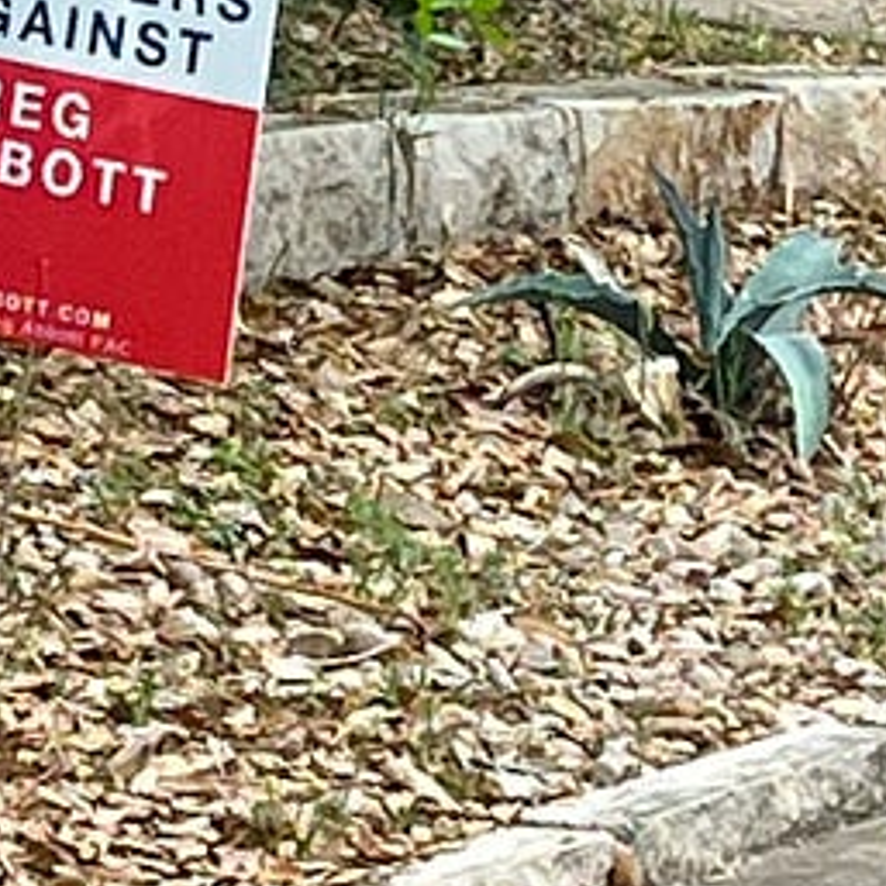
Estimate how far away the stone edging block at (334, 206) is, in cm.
718.8
